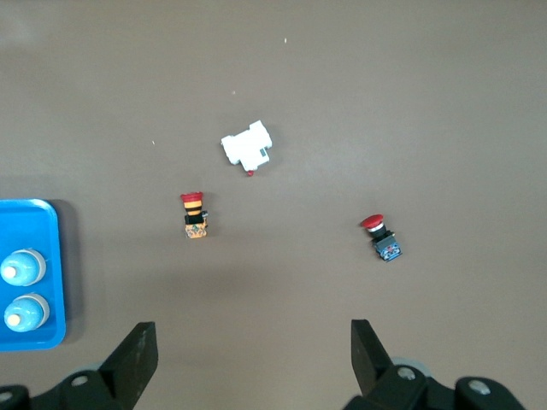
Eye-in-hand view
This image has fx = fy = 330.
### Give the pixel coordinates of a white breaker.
(249,147)

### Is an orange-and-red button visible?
yep

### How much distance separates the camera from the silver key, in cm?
not in this picture

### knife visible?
nope

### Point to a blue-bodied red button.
(381,239)

